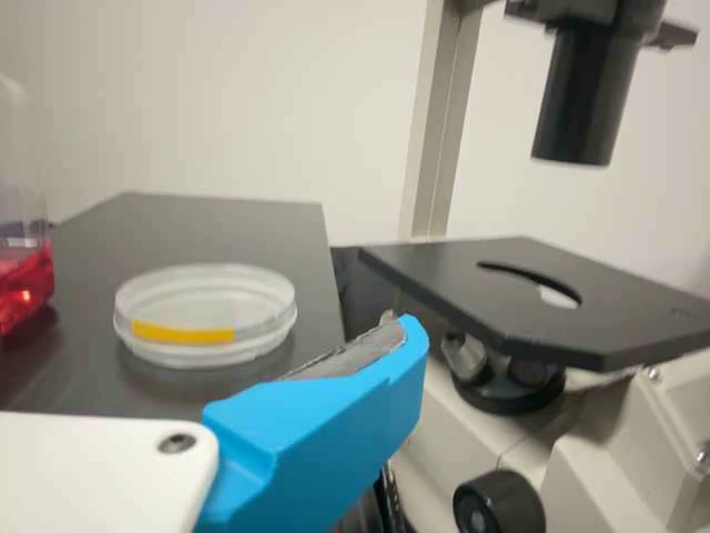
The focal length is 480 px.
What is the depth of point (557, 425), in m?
0.30
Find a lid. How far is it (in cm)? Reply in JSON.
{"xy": [193, 315], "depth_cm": 28.0}
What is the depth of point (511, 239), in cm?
42.5
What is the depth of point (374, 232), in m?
1.08
